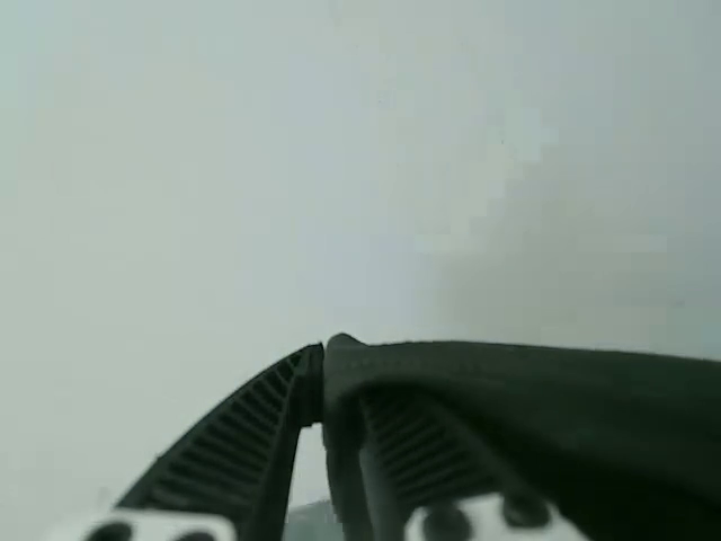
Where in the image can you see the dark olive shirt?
(541, 395)

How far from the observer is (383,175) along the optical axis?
11.72 inches

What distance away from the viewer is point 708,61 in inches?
11.08

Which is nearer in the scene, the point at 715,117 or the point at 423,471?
the point at 423,471

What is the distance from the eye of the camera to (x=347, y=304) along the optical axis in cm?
34.2

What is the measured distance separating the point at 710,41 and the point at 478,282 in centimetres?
18.5

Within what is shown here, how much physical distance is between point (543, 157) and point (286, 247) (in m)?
0.164

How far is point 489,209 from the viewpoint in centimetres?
31.5

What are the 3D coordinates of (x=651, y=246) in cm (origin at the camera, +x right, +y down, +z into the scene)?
(19.1, -1.6, 33.2)

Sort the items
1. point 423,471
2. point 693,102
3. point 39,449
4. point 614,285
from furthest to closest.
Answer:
point 39,449 → point 614,285 → point 693,102 → point 423,471

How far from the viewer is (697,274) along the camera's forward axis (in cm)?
34.0

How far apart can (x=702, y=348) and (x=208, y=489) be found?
0.404 metres

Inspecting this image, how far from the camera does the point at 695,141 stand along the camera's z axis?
11.96 inches

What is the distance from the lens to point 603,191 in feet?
1.030

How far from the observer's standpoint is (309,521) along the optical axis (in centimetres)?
40.2

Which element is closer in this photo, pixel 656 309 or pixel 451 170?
pixel 451 170

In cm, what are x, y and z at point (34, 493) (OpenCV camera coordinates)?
(-26.8, 18.4, 42.0)

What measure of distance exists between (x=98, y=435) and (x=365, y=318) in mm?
227
